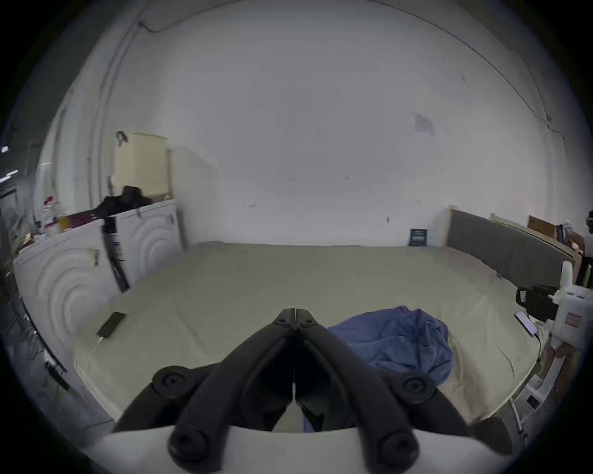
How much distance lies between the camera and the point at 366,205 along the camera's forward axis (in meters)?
1.175

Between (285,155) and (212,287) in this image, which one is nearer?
(212,287)

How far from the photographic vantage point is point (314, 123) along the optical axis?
1.026m

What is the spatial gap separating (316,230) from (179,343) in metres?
1.053

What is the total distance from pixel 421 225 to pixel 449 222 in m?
0.277

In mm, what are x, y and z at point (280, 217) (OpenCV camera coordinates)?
(-117, -141, 1225)

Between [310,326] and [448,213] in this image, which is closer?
[310,326]

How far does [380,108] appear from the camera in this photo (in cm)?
95.7

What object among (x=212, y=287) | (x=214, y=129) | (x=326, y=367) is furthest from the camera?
(x=214, y=129)

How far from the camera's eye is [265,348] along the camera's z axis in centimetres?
6.9

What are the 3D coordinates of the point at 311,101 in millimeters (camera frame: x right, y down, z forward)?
(98, -945, 973)

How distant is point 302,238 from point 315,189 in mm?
360

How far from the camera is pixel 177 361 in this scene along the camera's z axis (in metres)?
0.309

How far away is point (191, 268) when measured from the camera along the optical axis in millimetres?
809

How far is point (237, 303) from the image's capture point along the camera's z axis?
576mm

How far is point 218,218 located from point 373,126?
4.366 feet

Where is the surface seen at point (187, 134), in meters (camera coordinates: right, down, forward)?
(-0.870, -0.819, 1.051)

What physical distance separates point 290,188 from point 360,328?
3.169 ft

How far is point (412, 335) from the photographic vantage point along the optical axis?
1.165ft

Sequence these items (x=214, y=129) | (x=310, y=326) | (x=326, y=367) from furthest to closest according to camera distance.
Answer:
(x=214, y=129) > (x=310, y=326) > (x=326, y=367)

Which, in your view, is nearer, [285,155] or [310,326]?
[310,326]

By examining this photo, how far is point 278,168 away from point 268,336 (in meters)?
1.177

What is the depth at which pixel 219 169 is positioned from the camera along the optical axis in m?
1.139
